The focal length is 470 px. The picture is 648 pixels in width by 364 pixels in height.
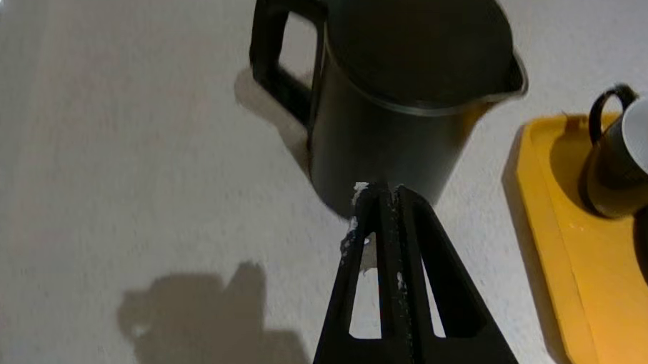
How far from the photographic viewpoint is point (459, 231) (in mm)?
430

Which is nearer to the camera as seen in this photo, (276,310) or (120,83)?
(276,310)

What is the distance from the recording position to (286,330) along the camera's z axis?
1.267 ft

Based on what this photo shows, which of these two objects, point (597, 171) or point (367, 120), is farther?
point (597, 171)

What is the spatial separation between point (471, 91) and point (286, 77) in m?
0.18

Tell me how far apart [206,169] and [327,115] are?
166 millimetres

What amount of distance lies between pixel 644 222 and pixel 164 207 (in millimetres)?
449

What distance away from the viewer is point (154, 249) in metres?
0.41

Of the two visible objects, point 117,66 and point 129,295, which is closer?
point 129,295

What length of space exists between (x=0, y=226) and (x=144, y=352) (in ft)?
0.56

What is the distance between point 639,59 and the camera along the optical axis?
0.52 meters

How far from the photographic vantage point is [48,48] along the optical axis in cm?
49.3

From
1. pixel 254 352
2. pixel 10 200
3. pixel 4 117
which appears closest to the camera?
pixel 254 352

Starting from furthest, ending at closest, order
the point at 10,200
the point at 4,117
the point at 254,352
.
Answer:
the point at 4,117 → the point at 10,200 → the point at 254,352

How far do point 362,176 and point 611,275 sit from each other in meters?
0.27

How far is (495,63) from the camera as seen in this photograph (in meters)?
0.28

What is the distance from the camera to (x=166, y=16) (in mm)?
518

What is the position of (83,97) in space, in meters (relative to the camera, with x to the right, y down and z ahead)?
(-0.234, -0.082, 0.471)

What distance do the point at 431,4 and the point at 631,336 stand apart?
13.37 inches

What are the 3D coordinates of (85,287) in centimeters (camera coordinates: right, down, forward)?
(-19.9, 8.9, 39.4)

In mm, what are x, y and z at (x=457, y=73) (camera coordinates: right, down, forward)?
(78, -63, 272)

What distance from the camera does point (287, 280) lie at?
0.41 metres

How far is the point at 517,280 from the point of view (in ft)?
1.35
